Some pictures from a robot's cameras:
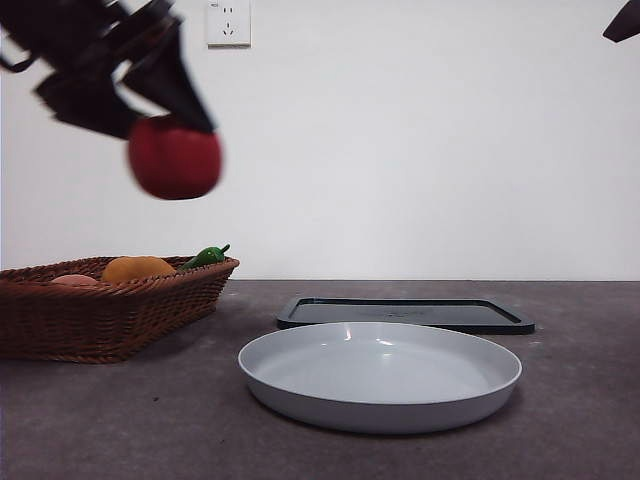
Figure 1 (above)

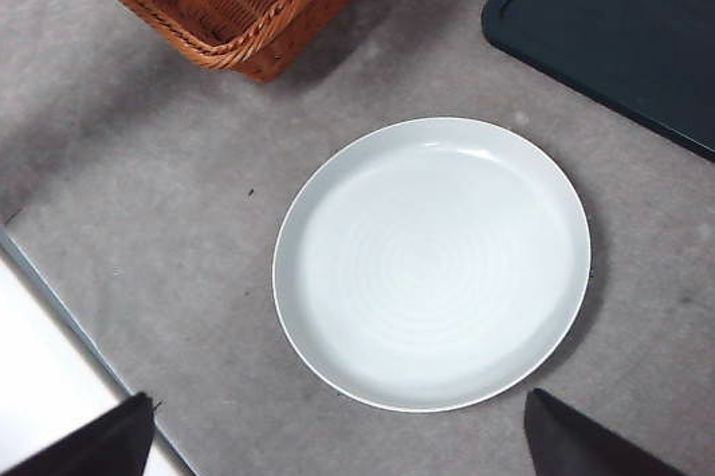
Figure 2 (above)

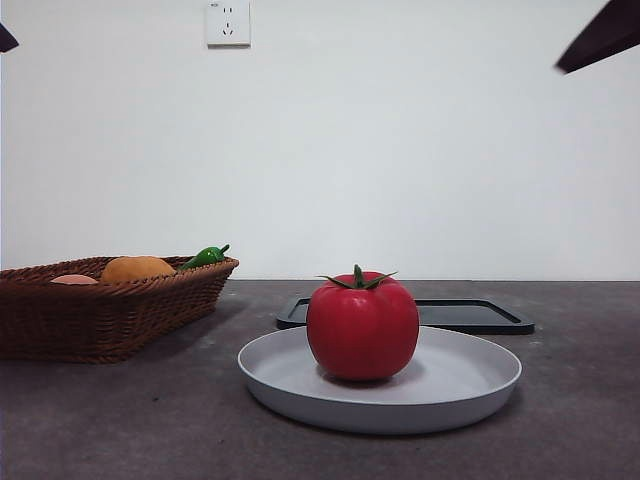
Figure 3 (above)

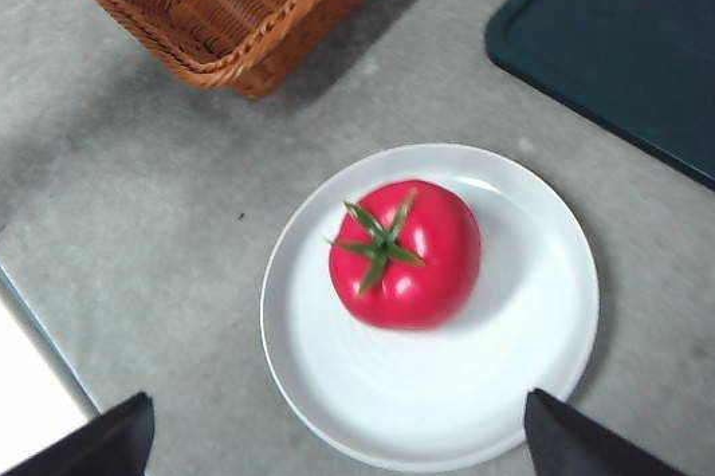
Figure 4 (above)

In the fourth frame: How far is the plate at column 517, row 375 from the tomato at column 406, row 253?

9.1 centimetres

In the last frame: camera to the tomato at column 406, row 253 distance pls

28.9 centimetres

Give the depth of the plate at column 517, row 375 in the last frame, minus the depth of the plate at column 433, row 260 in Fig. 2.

-5.1 centimetres

